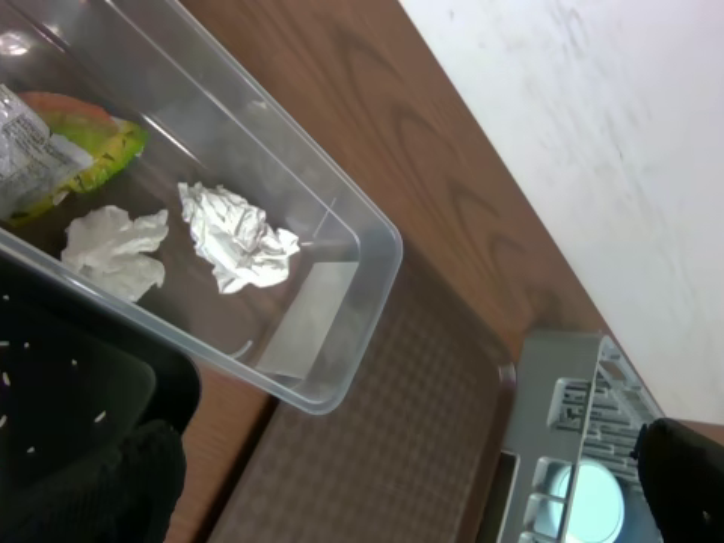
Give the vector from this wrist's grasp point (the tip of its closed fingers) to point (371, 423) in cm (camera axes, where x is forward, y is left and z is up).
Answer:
(34.3, -0.1, -10.1)

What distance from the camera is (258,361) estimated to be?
36.2cm

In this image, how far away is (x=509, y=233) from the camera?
617mm

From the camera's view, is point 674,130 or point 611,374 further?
point 611,374

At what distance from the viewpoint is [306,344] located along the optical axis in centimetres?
33.5

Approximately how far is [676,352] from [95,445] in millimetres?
877

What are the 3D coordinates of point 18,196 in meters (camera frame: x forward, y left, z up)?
(0.260, 0.171, 0.037)

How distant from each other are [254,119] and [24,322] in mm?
163

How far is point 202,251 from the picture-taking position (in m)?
0.324

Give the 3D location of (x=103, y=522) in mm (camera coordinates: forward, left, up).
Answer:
(79, 40, -39)

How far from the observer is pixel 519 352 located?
2.024ft

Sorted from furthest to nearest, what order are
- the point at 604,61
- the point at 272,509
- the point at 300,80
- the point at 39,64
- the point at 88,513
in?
the point at 604,61
the point at 300,80
the point at 272,509
the point at 39,64
the point at 88,513

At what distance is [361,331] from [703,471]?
0.246m

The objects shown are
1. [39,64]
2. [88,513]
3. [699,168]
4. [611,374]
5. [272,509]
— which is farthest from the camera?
[611,374]

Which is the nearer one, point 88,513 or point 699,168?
point 88,513

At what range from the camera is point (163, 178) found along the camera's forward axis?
0.321m

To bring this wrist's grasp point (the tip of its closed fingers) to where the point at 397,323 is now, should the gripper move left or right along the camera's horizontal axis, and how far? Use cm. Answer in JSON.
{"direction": "right", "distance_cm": 2.6}

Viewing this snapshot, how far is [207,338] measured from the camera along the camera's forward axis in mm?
337

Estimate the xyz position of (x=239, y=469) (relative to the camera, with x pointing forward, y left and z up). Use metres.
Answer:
(0.351, 0.085, -0.139)

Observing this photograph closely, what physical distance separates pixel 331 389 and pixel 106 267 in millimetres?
140

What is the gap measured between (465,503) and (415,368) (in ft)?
0.559

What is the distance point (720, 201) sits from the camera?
20.60 inches

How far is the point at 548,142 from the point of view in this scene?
56.2cm

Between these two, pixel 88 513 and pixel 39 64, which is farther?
pixel 39 64

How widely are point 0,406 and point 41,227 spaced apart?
9.4cm

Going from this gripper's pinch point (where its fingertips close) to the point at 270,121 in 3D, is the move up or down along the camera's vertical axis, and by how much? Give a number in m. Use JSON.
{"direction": "up", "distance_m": 0.118}

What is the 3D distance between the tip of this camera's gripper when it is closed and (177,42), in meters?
0.243
